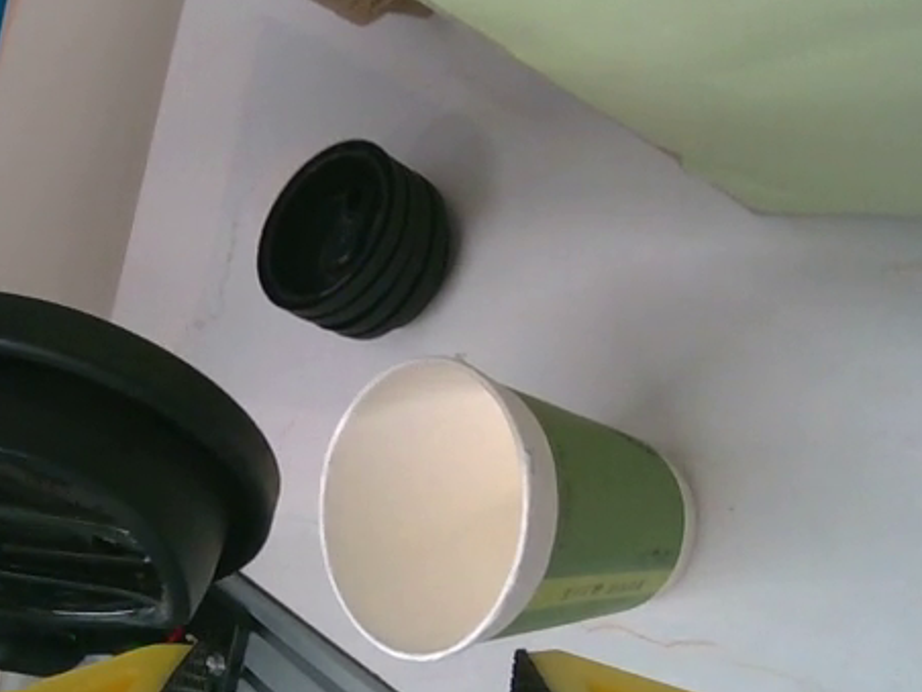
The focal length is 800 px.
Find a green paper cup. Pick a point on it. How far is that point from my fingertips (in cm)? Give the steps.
Where the fingertips would meet: at (360, 682), depth ≈ 9.4 cm
Green paper cup: at (486, 513), depth ≈ 30.9 cm
Forward = object depth − fingertip depth = 30.9 − 9.4 = 21.5 cm
Right of the fingertips ≈ 5.2 cm
Down from the fingertips ≈ 1.1 cm
Straight-line distance = √(forward² + right² + down²) = √(21.5² + 5.2² + 1.1²) = 22.1 cm
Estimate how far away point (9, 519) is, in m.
0.14
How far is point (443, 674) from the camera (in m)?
0.36
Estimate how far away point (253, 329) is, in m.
0.54
